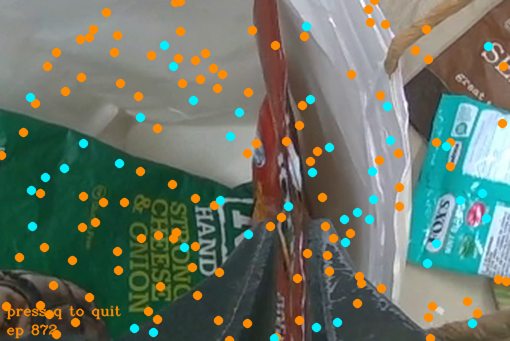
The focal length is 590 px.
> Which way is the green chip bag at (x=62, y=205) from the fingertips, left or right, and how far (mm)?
143 mm left.
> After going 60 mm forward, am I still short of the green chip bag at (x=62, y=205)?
Yes.
